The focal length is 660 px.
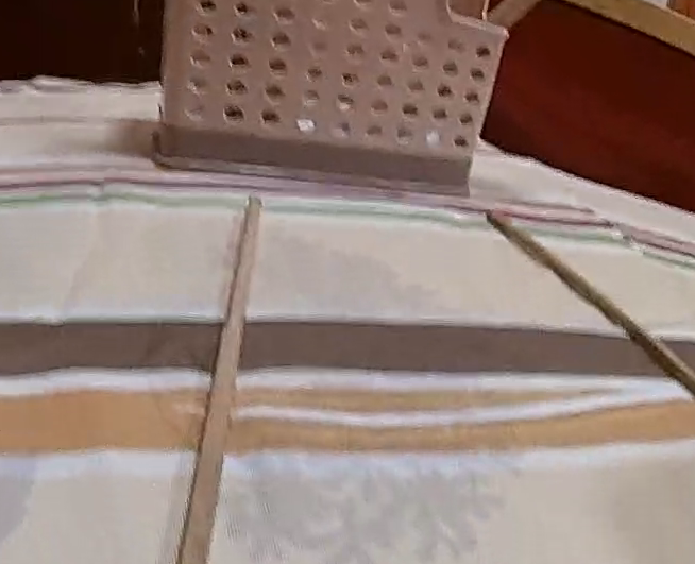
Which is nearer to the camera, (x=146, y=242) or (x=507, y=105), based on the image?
(x=146, y=242)

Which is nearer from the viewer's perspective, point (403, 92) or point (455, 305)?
point (455, 305)

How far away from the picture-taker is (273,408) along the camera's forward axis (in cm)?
18.5

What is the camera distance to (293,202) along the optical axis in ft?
1.059

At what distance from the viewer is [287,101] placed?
1.091ft

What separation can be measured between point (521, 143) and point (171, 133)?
55.4 centimetres

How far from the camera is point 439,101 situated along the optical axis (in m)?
0.356

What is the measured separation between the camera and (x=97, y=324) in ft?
0.659

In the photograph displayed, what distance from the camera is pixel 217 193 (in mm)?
315

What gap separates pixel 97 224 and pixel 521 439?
188mm

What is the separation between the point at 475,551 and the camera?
15.6 centimetres

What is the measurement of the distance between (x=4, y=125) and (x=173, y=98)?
0.427 feet

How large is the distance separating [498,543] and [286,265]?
0.143 m

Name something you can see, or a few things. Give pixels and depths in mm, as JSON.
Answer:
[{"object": "pink perforated utensil holder", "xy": [316, 60], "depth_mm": 324}]

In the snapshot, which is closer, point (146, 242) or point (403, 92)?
point (146, 242)

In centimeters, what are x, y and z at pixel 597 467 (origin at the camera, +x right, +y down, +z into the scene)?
(8.5, 5.5, 20.0)

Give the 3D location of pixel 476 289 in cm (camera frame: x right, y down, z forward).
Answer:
(5.7, 0.2, 28.5)

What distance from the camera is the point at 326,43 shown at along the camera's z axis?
321 mm
